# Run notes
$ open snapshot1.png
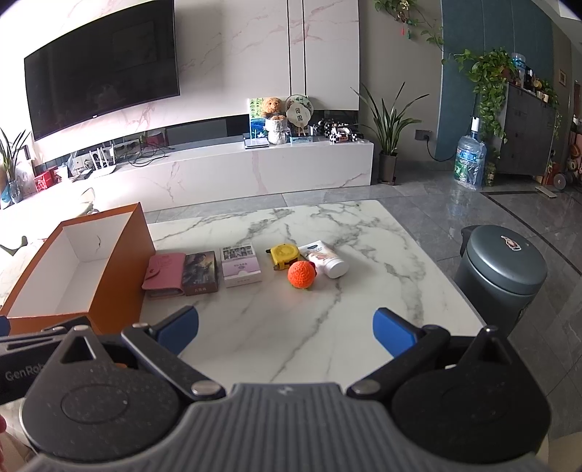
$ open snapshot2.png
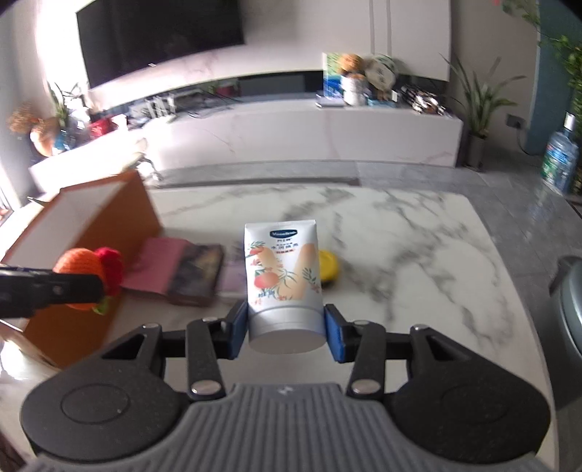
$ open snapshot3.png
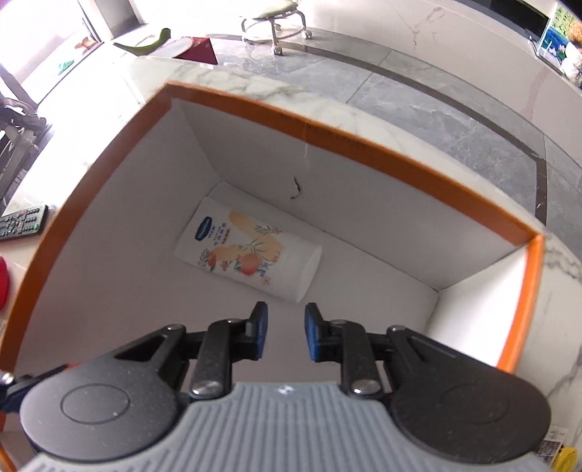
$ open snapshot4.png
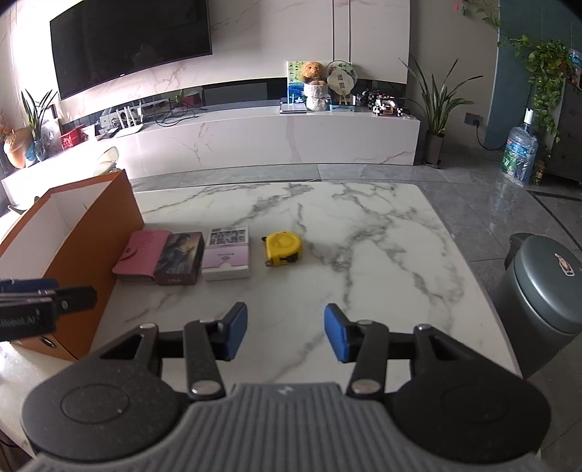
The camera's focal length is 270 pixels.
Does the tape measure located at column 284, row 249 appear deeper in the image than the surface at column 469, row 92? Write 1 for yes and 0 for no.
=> 0
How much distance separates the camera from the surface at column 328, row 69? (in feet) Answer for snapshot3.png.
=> The surface at column 328, row 69 appears at a camera distance of 3 ft.
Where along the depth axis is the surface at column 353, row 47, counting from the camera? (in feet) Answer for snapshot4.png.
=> The camera is separated from the surface at column 353, row 47 by 4 ft.
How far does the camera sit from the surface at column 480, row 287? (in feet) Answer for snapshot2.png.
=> The surface at column 480, row 287 is at a depth of 1 ft.
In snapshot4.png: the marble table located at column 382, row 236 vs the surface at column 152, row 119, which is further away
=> As for the marble table located at column 382, row 236 and the surface at column 152, row 119, the farther away is the surface at column 152, row 119.
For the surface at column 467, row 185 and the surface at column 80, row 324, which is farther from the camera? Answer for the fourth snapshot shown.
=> Comparing the surface at column 80, row 324 and the surface at column 467, row 185, the more distant object is the surface at column 467, row 185.
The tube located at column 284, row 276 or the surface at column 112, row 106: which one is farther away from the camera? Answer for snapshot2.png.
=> Seen from the camera, of the tube located at column 284, row 276 and the surface at column 112, row 106 the further one is the surface at column 112, row 106.
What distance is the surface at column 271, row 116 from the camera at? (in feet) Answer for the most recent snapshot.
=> In camera coordinates, the surface at column 271, row 116 has a depth of 5 ft.
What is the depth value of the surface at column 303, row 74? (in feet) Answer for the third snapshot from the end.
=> The distance between the lens and the surface at column 303, row 74 is 5 ft.
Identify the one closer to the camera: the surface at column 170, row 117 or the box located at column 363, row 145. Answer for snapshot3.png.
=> Of the surface at column 170, row 117 and the box located at column 363, row 145, the lower depth value goes to the box located at column 363, row 145.
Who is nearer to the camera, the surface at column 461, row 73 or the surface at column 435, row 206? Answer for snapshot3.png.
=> Of the two, the surface at column 461, row 73 and the surface at column 435, row 206, the one nearest the camera is the surface at column 435, row 206.
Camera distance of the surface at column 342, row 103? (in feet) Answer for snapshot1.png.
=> The distance from the camera to the surface at column 342, row 103 is 6 ft.
